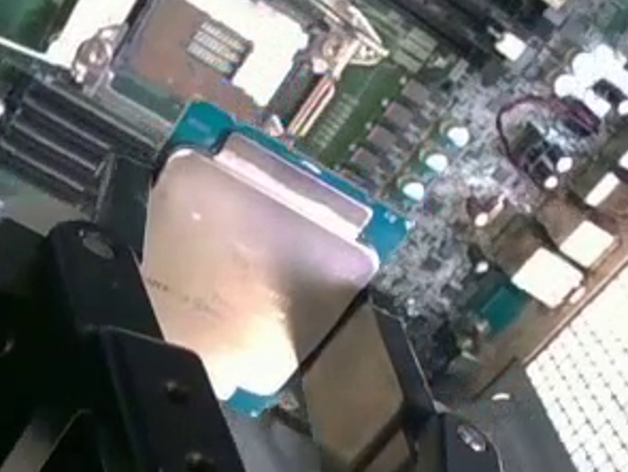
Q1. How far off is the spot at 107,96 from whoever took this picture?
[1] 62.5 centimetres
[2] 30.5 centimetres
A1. [2] 30.5 centimetres

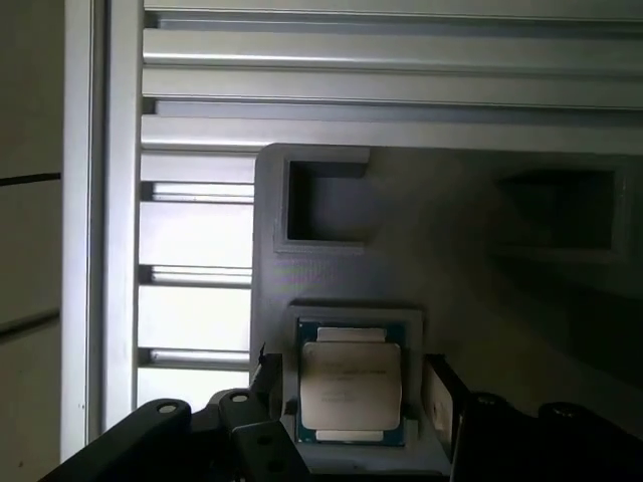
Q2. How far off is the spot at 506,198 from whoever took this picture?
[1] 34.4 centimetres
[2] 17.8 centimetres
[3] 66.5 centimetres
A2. [2] 17.8 centimetres

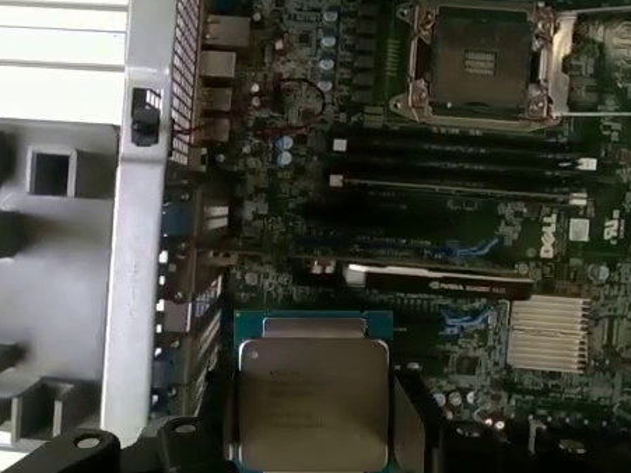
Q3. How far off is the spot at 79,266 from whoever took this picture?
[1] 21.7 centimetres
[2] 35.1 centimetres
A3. [2] 35.1 centimetres

